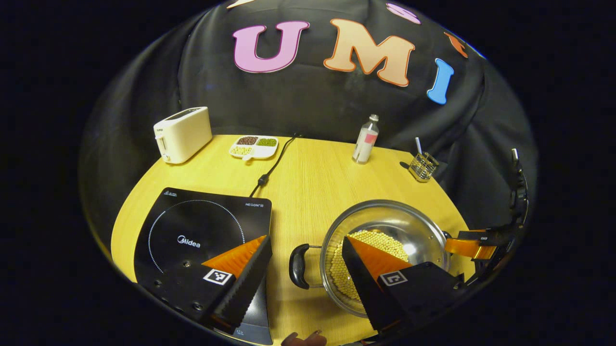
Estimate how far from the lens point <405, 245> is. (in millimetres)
237 mm
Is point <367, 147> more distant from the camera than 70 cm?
No
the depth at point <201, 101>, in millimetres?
497 mm
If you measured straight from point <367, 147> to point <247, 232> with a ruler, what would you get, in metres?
0.437 m
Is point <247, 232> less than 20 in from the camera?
Yes
